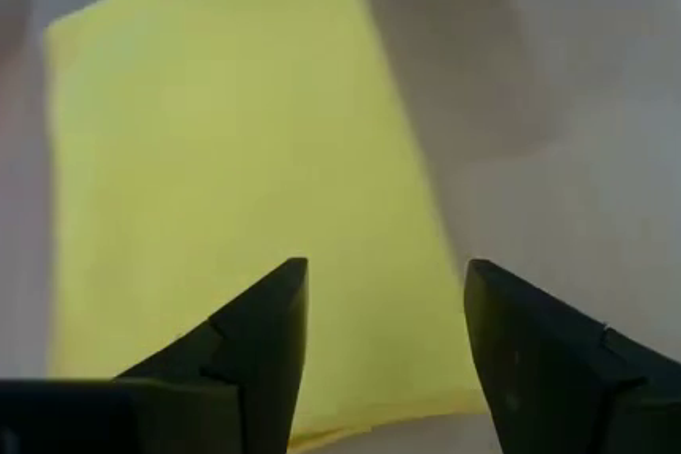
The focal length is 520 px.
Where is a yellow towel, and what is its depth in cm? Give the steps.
Location: (239, 166)
Edges: (58, 238), (420, 156)
Size in the image = sqrt((420 - 58)^2 + (238 - 156)^2) = 371 px
True size ≈ 15.1 cm
Distance = focal length * true size / size in the image = 520 * 15.1 / 371 = 21.2 cm
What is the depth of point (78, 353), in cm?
19.1
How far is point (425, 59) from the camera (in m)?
0.199
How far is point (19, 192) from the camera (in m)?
0.238
